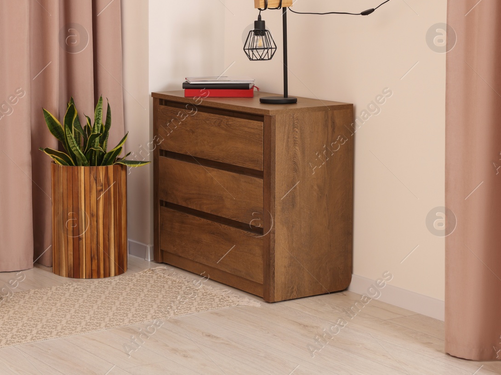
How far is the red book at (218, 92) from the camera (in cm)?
318.4
